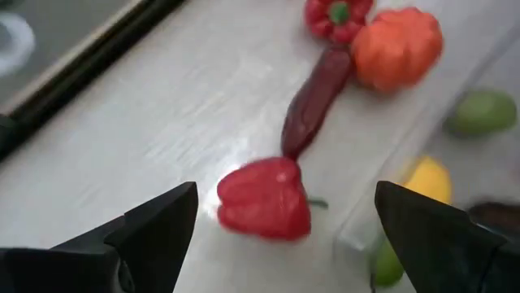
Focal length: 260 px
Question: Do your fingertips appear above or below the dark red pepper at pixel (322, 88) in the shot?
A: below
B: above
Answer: A

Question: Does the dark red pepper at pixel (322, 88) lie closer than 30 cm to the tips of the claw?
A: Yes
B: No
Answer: A

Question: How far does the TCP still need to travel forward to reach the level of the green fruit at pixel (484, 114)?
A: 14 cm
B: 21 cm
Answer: A

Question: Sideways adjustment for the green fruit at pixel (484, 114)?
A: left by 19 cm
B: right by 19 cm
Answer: B

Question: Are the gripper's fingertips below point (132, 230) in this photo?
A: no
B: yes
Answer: A

